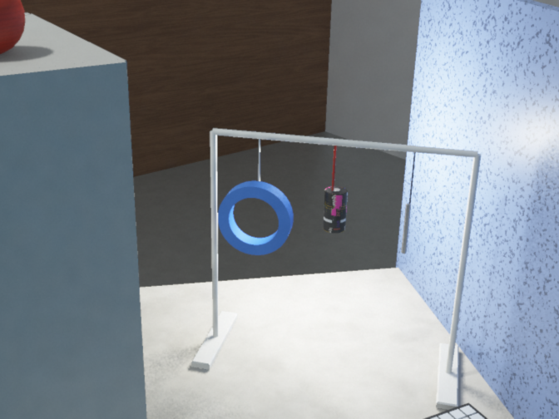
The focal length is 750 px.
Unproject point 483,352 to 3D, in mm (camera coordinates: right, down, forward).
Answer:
(311, 218, 1159)

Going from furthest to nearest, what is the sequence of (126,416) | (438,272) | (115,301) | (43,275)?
(438,272) > (126,416) > (115,301) > (43,275)

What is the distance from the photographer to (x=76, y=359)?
82.9 centimetres

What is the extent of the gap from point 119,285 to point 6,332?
0.129 meters

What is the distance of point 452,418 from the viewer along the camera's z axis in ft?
3.438

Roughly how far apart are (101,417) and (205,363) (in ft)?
0.980

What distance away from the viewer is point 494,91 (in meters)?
1.076

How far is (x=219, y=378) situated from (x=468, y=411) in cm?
36.7

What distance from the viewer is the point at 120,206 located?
793 mm

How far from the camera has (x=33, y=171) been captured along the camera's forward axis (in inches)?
28.63

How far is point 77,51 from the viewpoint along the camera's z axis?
0.785 meters

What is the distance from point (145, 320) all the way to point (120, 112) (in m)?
0.612

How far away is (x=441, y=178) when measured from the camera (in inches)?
50.06

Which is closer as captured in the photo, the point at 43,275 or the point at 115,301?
the point at 43,275

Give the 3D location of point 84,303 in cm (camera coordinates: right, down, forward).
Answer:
(-21.3, 10.3, 81.0)

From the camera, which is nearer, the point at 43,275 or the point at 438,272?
the point at 43,275

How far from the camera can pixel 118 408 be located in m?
0.885
